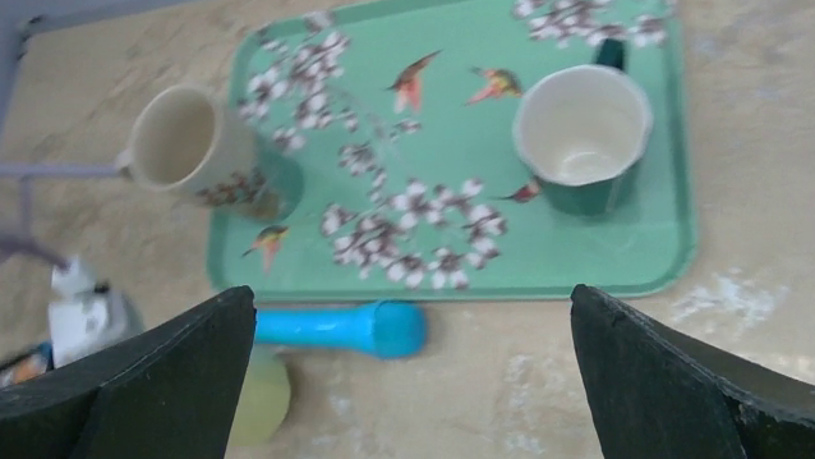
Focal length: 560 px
In photo terms, if a rope tied to the mug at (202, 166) is pulled leftwards, does the mug move toward the centre or away from the centre?

Away from the centre.

Turning the picture 90 degrees anticlockwise into portrait, which half would hold the mug, the bottom or top?

Bottom.

